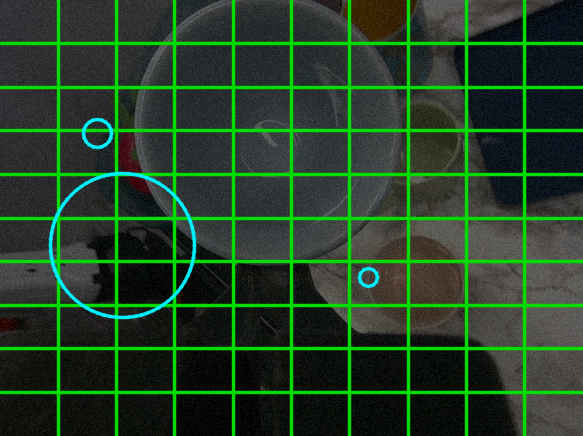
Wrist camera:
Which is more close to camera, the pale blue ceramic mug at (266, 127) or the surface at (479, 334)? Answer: The pale blue ceramic mug at (266, 127) is closer to the camera.
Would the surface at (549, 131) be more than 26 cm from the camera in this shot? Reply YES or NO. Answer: YES
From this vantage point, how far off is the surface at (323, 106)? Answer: I'd estimate 13.5 cm.
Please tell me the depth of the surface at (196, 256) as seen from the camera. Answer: It's roughly 57.0 cm from the lens.
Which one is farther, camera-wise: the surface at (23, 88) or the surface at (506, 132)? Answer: The surface at (23, 88) is deeper.
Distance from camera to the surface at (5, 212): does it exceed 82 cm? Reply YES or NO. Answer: NO
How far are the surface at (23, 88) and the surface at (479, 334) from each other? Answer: 70.9 cm
